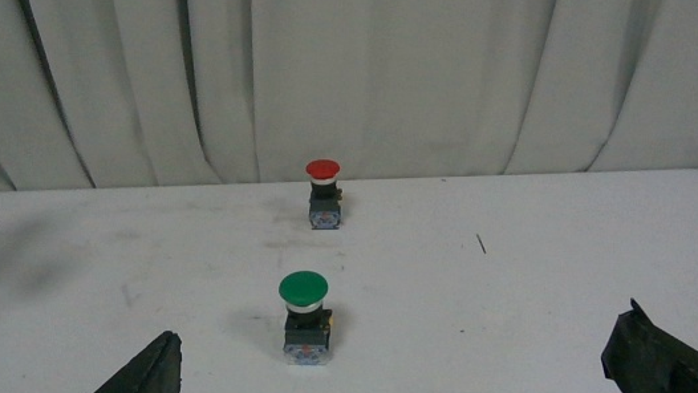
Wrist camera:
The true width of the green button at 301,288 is 4 cm.
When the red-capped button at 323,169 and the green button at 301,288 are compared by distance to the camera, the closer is the green button.
